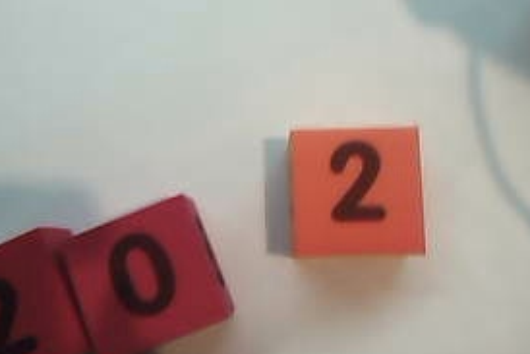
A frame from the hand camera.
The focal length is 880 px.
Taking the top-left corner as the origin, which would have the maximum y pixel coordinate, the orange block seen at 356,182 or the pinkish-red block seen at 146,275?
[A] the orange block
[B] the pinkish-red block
B

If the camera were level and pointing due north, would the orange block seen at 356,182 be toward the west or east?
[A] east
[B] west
A

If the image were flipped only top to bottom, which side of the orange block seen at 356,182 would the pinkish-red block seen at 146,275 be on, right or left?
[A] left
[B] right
A

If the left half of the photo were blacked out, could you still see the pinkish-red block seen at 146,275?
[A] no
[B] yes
A

